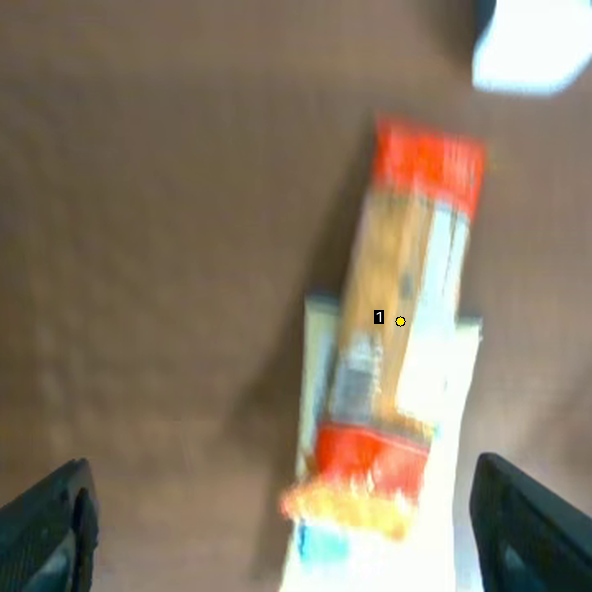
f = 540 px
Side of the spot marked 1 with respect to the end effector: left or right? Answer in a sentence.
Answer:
It's right for the spot marked 1.
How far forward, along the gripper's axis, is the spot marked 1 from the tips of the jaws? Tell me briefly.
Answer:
274 millimeters from the fingertips.
